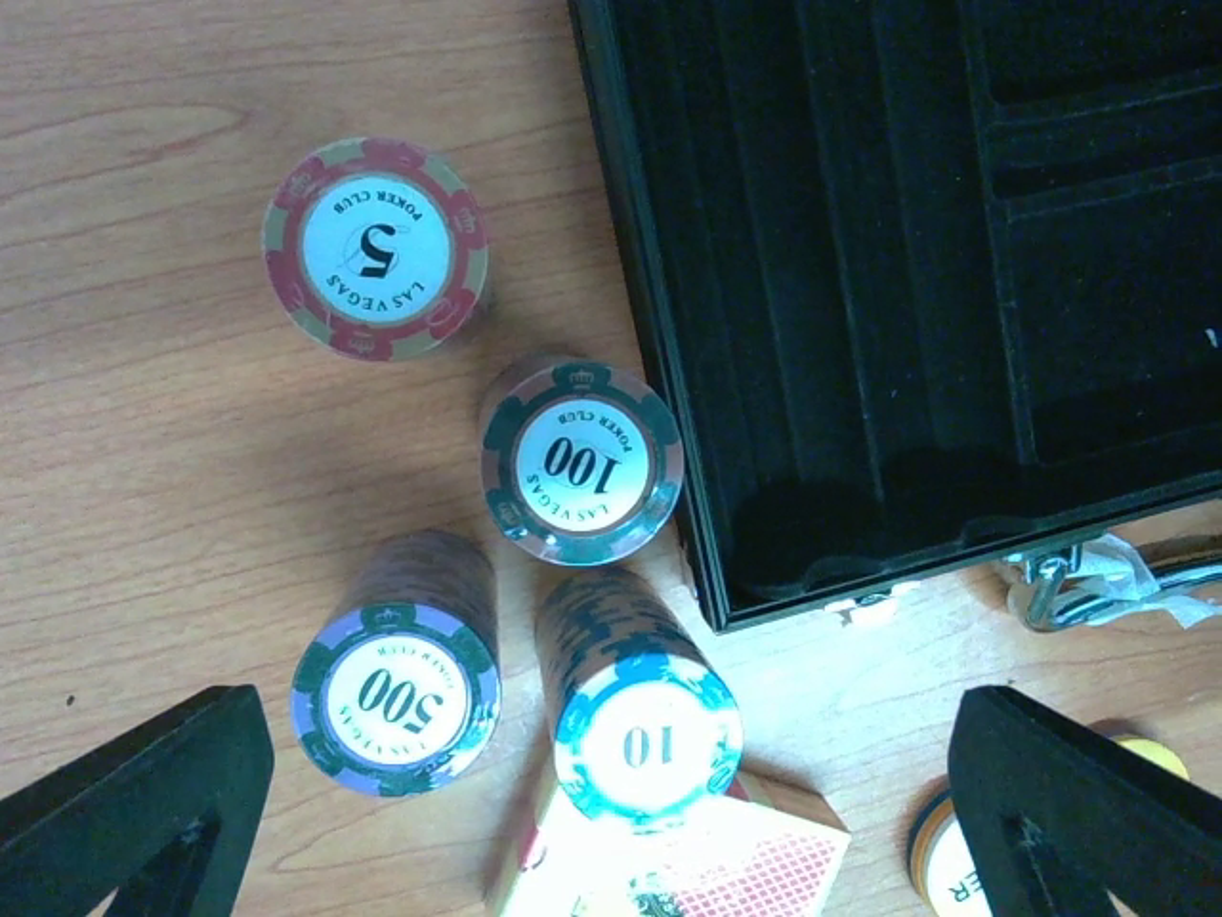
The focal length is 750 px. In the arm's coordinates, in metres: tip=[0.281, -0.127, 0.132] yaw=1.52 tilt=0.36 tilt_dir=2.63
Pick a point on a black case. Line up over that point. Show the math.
Black case: pixel (919, 228)
Where the gripper would land: (539, 534)
Gap right in the image ≈ 0.105 m
Gap up in the image ≈ 0.085 m
Image right, in the arm's axes = (cos(yaw), sin(yaw)) = (cos(1.52), sin(1.52)) = (0.051, 0.999)
Image up, in the arm's axes = (-sin(yaw), cos(yaw)) = (-0.999, 0.051)
Move = gap right * image right + gap up * image up = 0.105 * (0.051, 0.999) + 0.085 * (-0.999, 0.051) = (-0.080, 0.109) m
New position = tip + move = (0.281, -0.127) + (-0.080, 0.109) = (0.201, -0.018) m
Distance to move = sqrt((-0.080)^2 + 0.109^2) = 0.135 m
Lined up already (within 0.02 m)? 0.135 >= 0.02, so no
